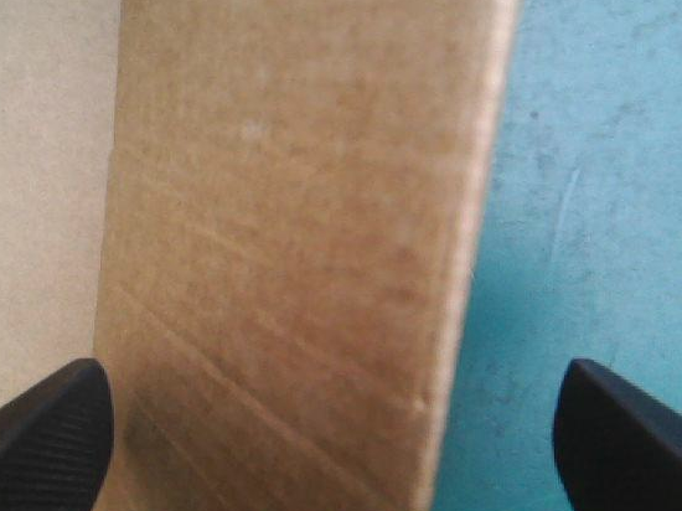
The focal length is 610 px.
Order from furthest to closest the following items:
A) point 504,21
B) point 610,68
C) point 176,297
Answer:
point 610,68
point 176,297
point 504,21

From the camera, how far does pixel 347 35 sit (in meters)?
0.072

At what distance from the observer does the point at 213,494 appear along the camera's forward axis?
0.324 ft

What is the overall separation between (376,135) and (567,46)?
112mm

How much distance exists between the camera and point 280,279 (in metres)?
0.084

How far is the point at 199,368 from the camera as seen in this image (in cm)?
10.4

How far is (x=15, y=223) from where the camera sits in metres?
0.177

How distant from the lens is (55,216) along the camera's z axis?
176 mm

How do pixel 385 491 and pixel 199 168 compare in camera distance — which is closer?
pixel 385 491

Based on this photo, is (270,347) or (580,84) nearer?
(270,347)

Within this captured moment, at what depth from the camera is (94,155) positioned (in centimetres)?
17.2

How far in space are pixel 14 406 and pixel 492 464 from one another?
13.0 centimetres

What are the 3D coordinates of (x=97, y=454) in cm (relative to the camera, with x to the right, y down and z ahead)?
(-4.5, 3.7, 11.5)

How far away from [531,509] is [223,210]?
13.6 centimetres

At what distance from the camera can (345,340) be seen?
73 mm

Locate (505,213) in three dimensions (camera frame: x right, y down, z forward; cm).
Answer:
(4.4, -1.1, 16.6)

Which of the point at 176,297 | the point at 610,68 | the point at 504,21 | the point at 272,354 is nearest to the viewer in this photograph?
the point at 504,21

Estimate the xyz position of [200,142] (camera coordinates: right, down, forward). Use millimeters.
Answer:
(-24, -19, 103)

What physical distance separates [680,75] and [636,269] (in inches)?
1.99

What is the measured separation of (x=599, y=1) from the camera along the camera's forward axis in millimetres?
156

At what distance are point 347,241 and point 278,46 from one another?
0.031 m

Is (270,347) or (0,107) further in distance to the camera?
(0,107)

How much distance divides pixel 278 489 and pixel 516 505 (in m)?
0.118
